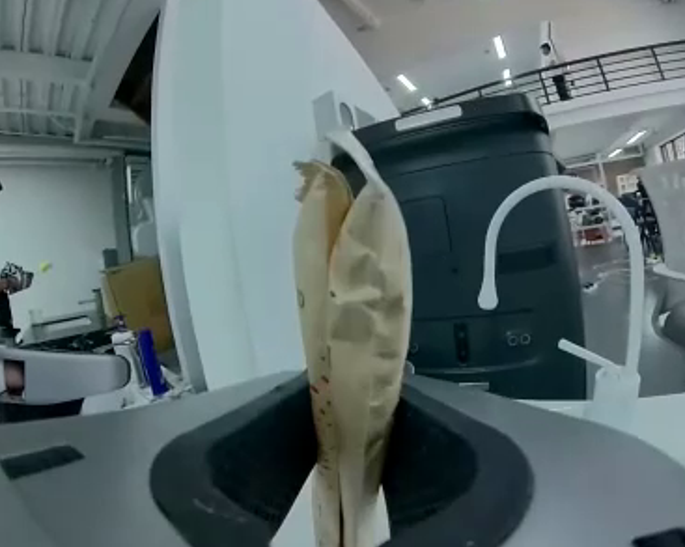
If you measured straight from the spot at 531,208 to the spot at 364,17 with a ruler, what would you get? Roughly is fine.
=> 6.0 meters
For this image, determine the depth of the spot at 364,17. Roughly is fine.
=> 4.1 meters
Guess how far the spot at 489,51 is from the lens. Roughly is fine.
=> 4.1 meters
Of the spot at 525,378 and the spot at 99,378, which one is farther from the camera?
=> the spot at 525,378
